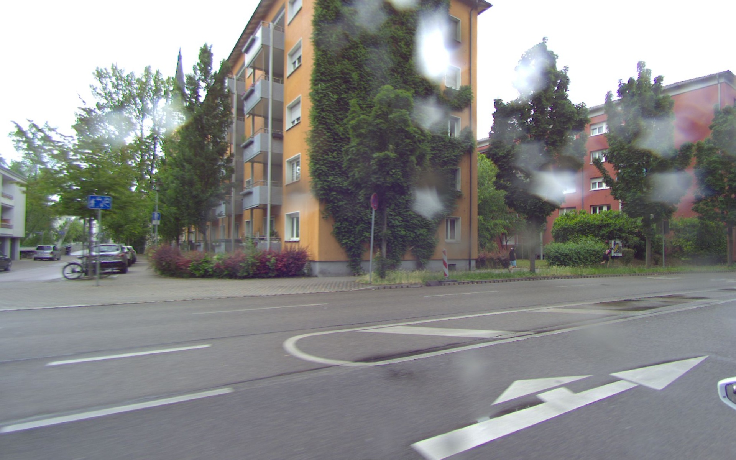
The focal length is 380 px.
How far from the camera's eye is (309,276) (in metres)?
16.0

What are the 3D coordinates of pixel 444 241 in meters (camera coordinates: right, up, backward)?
(4.05, -0.45, -20.92)

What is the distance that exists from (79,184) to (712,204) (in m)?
38.7

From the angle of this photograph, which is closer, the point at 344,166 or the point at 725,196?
the point at 344,166

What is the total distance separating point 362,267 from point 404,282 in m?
4.37

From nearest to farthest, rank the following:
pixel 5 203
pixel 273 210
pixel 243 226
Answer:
pixel 273 210, pixel 243 226, pixel 5 203

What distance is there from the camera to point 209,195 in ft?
69.6

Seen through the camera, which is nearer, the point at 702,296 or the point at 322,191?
the point at 702,296

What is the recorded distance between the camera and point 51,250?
4124cm

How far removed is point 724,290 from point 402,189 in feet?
35.8

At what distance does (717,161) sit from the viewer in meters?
27.4

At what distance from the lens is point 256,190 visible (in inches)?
788

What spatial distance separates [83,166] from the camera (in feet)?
52.2

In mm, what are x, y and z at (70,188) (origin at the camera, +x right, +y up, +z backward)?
(-11740, 1671, -14756)

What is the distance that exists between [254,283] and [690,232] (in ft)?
110

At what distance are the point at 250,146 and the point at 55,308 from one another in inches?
555

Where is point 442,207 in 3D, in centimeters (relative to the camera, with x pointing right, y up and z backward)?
(390, 133, -2066)

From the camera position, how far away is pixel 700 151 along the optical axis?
27.6 meters

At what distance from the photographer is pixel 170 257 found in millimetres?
16164

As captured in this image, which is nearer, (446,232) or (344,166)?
(344,166)

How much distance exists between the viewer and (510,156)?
58.7ft

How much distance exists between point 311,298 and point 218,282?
16.7 ft

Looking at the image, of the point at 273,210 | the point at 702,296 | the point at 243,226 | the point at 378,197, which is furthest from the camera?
the point at 243,226
